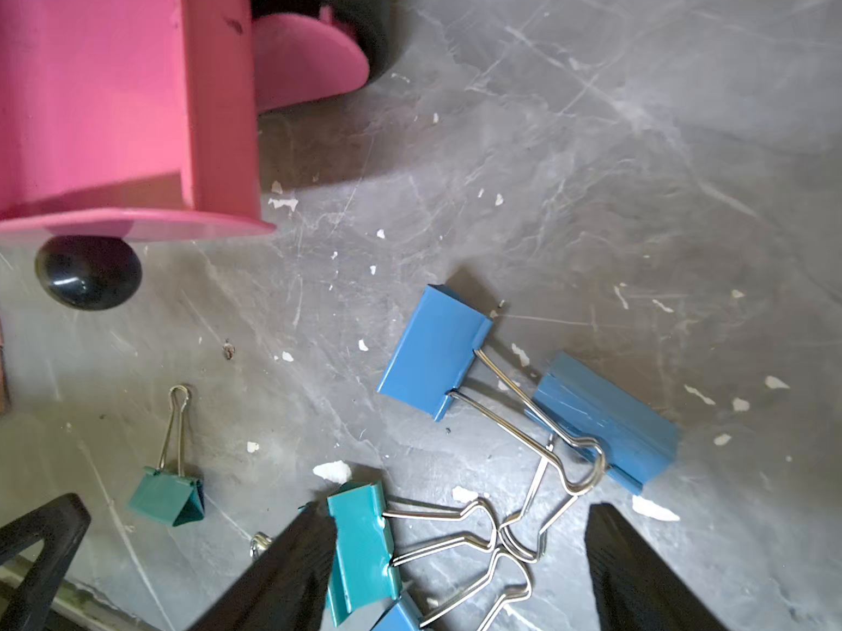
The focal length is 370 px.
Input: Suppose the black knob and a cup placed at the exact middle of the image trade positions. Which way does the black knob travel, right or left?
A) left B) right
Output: B
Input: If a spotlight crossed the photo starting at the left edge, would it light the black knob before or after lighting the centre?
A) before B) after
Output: A
